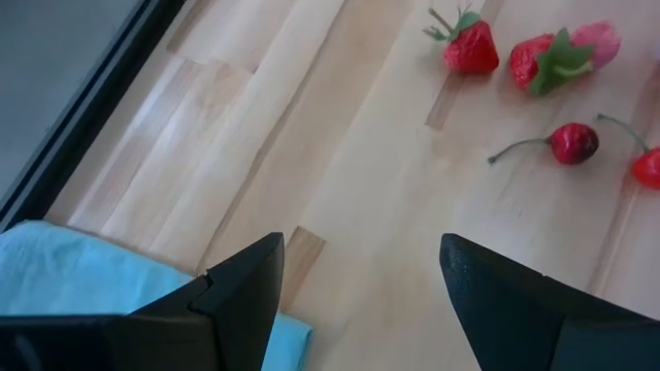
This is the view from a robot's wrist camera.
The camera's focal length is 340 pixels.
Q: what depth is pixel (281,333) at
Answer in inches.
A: 7.6 inches
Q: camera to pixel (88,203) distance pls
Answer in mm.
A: 253 millimetres
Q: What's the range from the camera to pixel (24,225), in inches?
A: 9.4 inches
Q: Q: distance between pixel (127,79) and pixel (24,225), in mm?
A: 132 millimetres
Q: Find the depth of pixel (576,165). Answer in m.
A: 0.195 metres
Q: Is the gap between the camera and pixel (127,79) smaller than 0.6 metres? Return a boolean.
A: true
